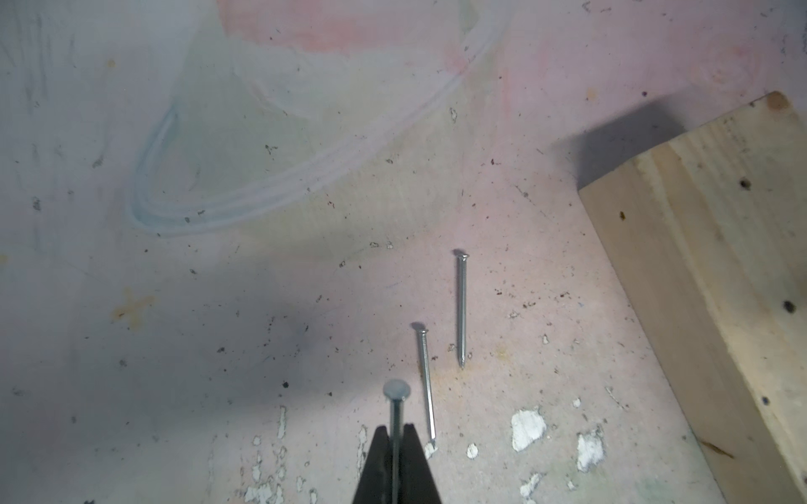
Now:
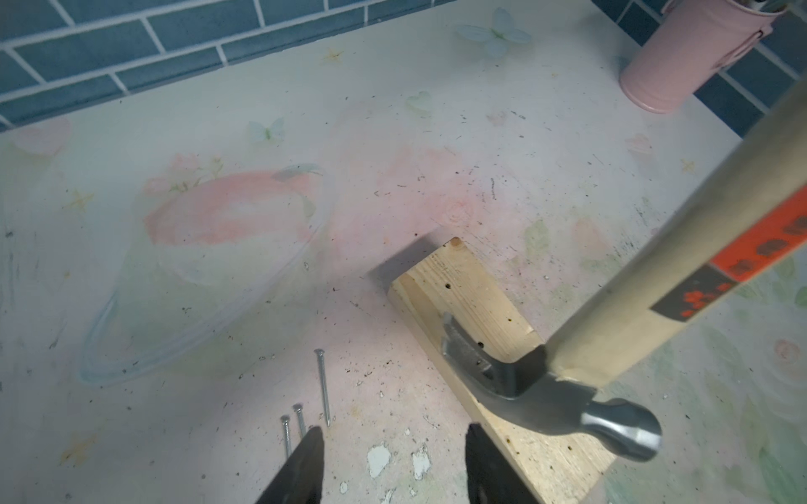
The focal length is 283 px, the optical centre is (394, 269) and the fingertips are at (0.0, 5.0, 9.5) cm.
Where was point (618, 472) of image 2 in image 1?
out of view
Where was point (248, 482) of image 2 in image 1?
[343, 408]
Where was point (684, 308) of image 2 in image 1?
out of view
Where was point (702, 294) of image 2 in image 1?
out of view
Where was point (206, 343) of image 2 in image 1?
[296, 205]
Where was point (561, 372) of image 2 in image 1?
out of view
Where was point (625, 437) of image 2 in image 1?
out of view
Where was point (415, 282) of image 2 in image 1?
[682, 164]
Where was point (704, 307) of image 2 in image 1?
out of view
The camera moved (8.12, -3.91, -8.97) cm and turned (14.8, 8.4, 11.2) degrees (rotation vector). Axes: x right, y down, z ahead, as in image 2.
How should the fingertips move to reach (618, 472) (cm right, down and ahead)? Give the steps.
Same point in image 1: out of view, so can't triangulate
Depth by eye ≈ 24.4 cm
Right of the camera ≈ 19.5 cm
Down from the camera ≈ 16.4 cm
From the fingertips = (right, down, depth) - fingertips = (19.5, 16.4, 24.4) - (0.0, 5.0, 9.5) = (19.5, 11.4, 14.9) cm
Is that point where the fingertips would close? no
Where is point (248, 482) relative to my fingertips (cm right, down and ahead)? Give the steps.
Same point in image 1: (343, 408)
Lens distortion: small
With the camera's turn undone = (343, 408) rotated by (-14.8, -8.4, -11.2) degrees = (327, 536)
Parallax in x = 327 - 248 = 79 px
Pixels from centre = 327 - 394 = -67 px
Depth = (focal length * move right - pixels from centre * move ahead) / parallax = (283 * 8.12 - (-67) * (-8.97)) / 79 = (2297.96 - 600.99) / 79 = 1696.97 / 79 = 21.5 cm
Right of the camera ≈ -11.1 cm
Down from the camera ≈ 15.1 cm
From the fingertips = (right, down, depth) - fingertips = (-11.1, 15.1, 21.5) - (0.0, 5.0, 9.5) = (-11.1, 10.1, 12.0) cm
Is that point where the fingertips would close? no
